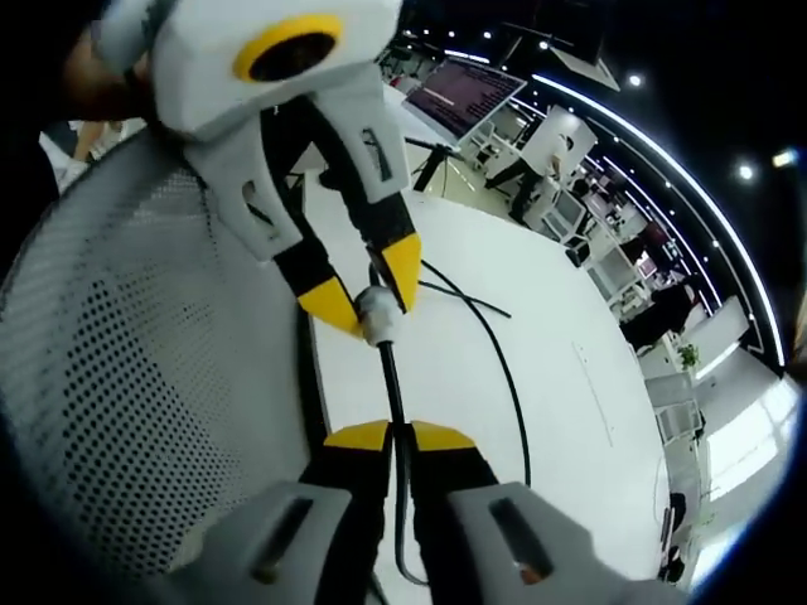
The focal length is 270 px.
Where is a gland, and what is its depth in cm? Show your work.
Location: (377, 310)
Edge pixels: (359, 320), (399, 308)
Size in the image = √((399 - 359)² + (320 - 308)²) = 42 px
Actual size ≈ 2.2 cm
Depth = focal length × actual size / size in the image = 270 × 2.2 / 42 = 14.1 cm
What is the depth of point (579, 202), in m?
2.321
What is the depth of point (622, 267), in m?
1.930
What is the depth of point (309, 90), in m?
0.070
